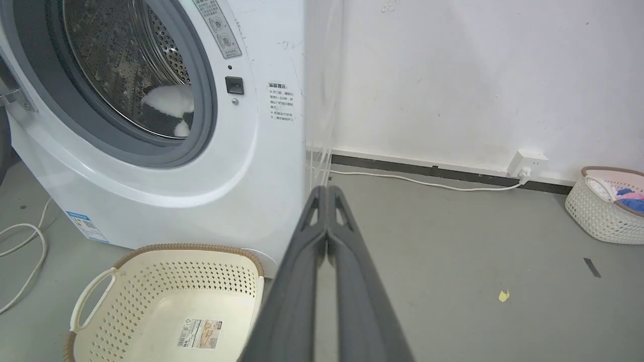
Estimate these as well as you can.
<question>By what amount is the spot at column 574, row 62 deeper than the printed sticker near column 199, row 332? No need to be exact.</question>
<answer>approx. 15 cm</answer>
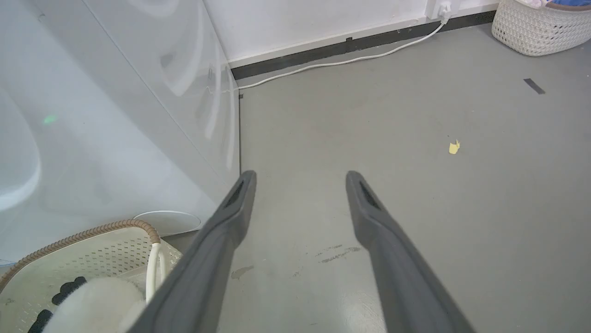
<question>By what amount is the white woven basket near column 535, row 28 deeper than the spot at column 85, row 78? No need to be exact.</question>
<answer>approx. 40 cm</answer>
